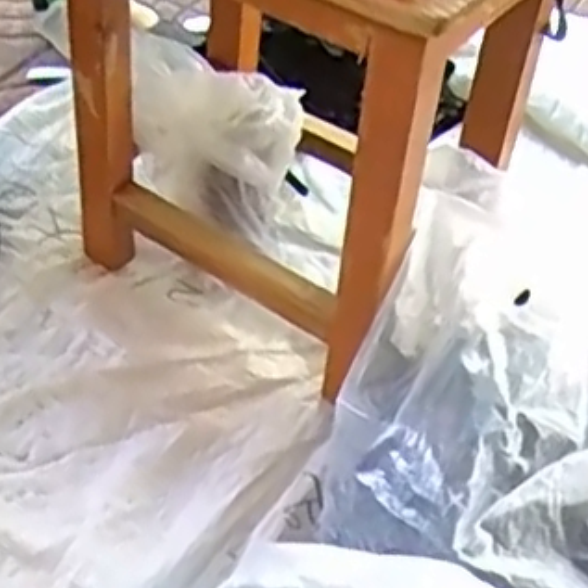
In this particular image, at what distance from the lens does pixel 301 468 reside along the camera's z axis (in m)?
0.833

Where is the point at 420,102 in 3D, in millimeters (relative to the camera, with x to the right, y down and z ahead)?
(80, -121, 663)

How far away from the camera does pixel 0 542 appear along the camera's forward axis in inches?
30.20

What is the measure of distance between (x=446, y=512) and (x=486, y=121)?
1.116ft

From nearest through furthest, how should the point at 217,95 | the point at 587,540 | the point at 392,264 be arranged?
the point at 587,540, the point at 392,264, the point at 217,95

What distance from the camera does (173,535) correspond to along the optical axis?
2.544 feet

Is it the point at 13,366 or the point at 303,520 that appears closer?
the point at 303,520

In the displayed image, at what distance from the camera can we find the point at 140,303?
0.929 metres

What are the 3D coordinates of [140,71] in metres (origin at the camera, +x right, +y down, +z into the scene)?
(-0.133, -0.192, 0.894)

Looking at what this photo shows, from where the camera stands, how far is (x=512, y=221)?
96.4 centimetres

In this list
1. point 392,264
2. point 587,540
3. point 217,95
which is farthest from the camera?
point 217,95

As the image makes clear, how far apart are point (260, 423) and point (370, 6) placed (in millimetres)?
371

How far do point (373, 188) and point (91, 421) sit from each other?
1.009 ft

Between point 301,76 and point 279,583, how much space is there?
2.149 ft

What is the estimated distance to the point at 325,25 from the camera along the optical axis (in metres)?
0.657

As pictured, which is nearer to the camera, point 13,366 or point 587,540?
point 587,540

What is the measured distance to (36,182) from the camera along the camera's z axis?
3.339 feet

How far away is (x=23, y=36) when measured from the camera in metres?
1.241

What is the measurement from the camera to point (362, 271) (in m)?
0.768

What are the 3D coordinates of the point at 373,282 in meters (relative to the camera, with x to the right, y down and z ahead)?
(0.058, -0.008, 0.764)

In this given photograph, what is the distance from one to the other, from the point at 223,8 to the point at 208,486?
1.464 feet

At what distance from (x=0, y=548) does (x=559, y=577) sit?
395mm

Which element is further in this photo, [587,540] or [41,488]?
[41,488]
